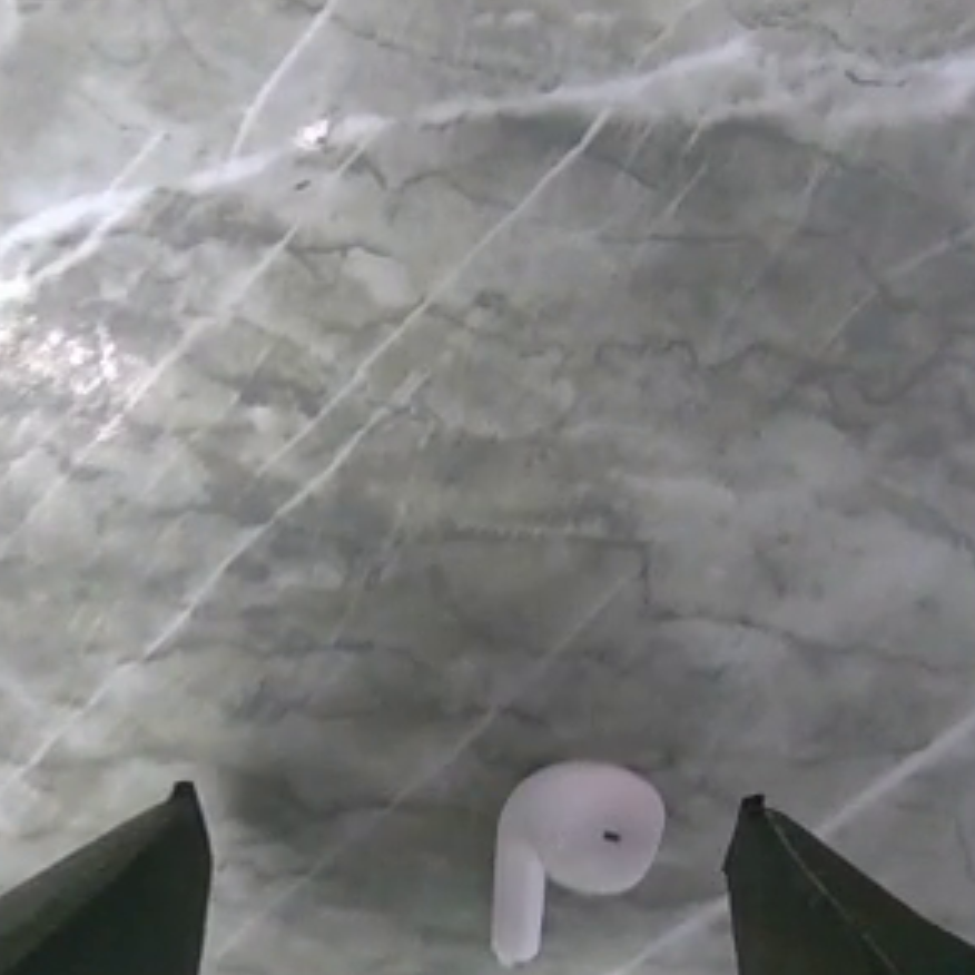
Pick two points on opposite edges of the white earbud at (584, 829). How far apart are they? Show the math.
Real size ≈ 2.4 cm
Edges: (496, 891), (646, 786)
Size in the image = sqrt((646 - 496)^2 + (891 - 786)^2) = 183 px
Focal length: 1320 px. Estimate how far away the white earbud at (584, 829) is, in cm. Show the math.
Distance = focal length * real size / size in the image = 1320 * 2.4 / 183 = 17.3 cm
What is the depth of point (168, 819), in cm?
14.1
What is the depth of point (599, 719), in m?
0.156
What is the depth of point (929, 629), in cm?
15.2
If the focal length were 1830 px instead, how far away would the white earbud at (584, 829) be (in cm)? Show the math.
Distance = focal length * real size / size in the image = 1830 * 2.4 / 183 = 24.0 cm
